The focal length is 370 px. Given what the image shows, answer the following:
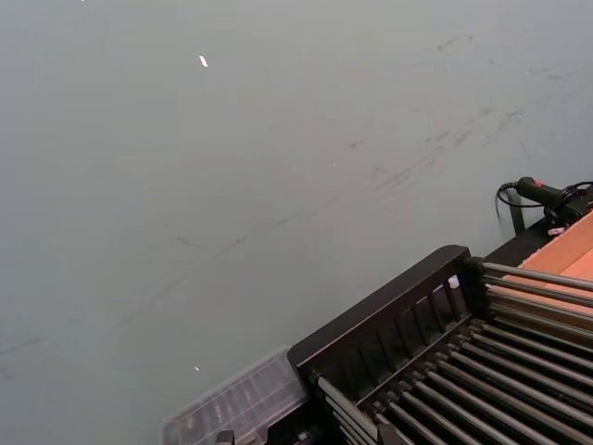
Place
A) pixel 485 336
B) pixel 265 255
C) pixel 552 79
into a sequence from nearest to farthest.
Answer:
pixel 485 336 → pixel 265 255 → pixel 552 79

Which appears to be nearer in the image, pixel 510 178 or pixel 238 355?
pixel 238 355

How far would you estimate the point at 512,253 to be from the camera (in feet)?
1.786

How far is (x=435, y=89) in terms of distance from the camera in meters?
0.470

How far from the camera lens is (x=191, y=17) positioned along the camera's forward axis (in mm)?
335

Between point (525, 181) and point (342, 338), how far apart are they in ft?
1.282

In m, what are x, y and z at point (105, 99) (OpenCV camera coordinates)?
(-0.183, -0.116, 0.342)

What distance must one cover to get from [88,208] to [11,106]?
0.359ft

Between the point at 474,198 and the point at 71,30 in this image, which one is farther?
the point at 474,198

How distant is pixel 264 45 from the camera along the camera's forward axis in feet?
1.204

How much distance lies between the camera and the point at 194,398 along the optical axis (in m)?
0.476

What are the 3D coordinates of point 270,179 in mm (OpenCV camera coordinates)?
(-34, -50, 424)

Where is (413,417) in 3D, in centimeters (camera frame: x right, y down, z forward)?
(10.2, 17.4, 32.5)

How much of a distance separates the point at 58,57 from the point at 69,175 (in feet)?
0.352

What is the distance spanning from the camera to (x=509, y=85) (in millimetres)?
520

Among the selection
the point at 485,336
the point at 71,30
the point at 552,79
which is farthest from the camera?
the point at 552,79

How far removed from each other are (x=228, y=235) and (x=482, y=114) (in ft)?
1.280

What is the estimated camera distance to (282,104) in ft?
1.304

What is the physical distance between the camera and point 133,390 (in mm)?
452

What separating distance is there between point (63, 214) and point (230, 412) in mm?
279

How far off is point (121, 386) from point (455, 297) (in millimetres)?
409

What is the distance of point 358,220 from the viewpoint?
0.487 m

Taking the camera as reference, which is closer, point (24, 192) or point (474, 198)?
point (24, 192)
